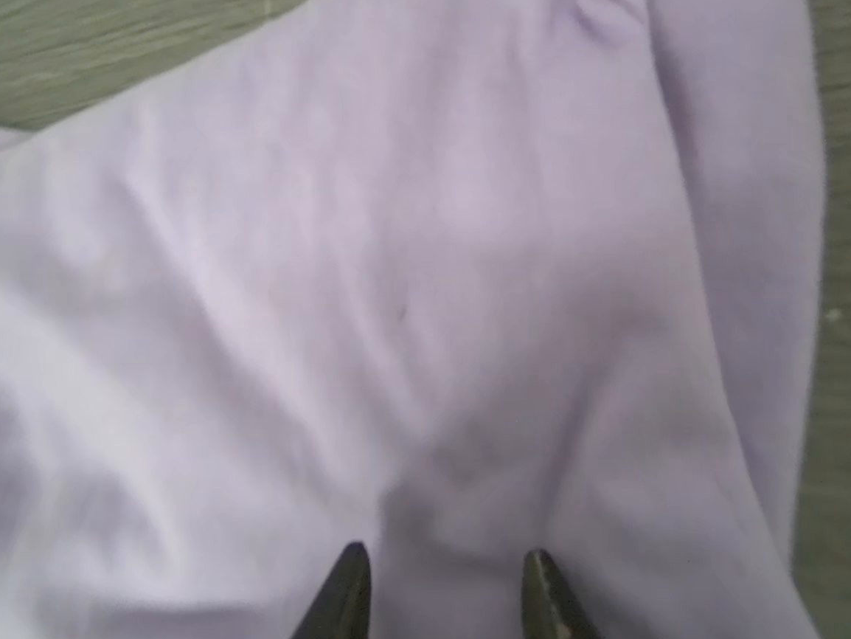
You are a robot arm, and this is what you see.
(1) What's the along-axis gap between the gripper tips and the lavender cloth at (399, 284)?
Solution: 1.3 in
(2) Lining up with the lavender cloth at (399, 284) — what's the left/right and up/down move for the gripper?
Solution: 0.4 in left, 1.6 in up
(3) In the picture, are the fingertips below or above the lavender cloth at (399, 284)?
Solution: below
